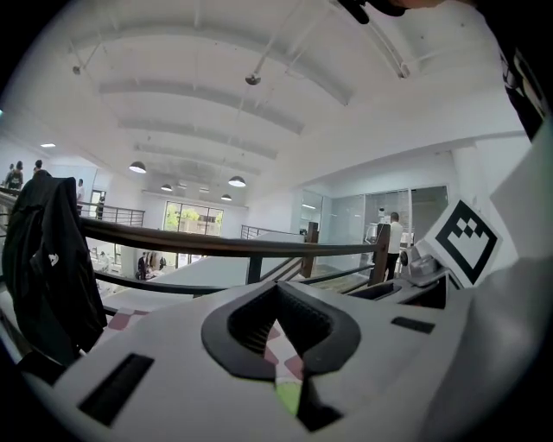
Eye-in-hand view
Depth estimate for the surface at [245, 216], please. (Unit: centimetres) About 624.7 cm.
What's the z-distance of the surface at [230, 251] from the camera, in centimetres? Its depth is about 50.6 cm.
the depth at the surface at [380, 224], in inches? Depth: 54.8 in.
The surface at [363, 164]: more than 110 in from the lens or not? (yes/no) no
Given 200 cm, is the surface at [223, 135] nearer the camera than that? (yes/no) no
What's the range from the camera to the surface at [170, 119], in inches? Close to 99.6 in.
